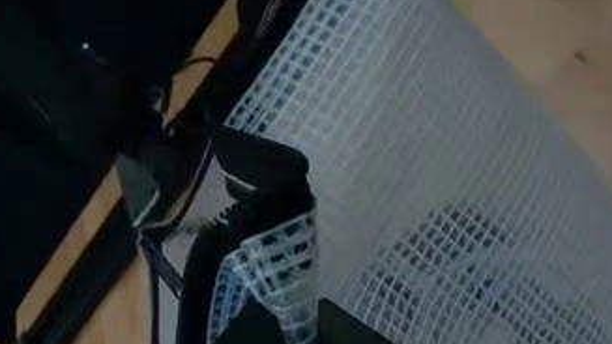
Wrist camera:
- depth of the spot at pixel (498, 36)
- 41 centimeters
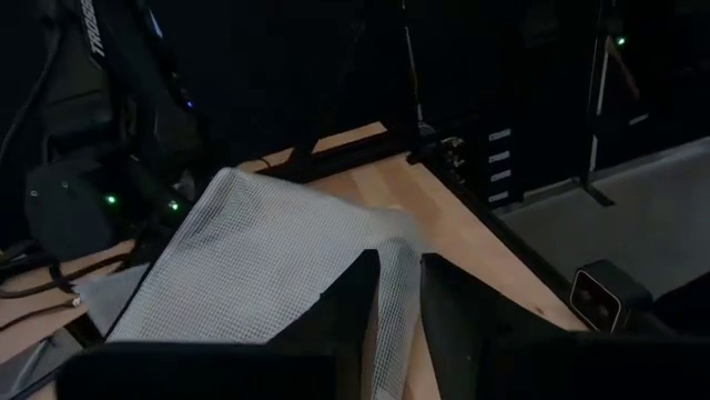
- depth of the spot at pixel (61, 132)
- 32 centimeters
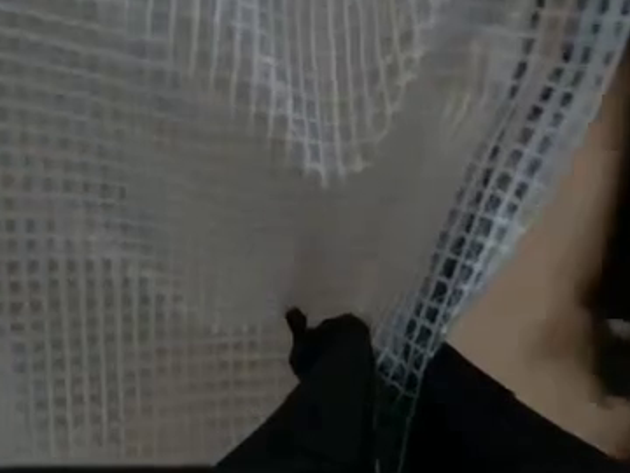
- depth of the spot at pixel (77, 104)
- 12 centimeters
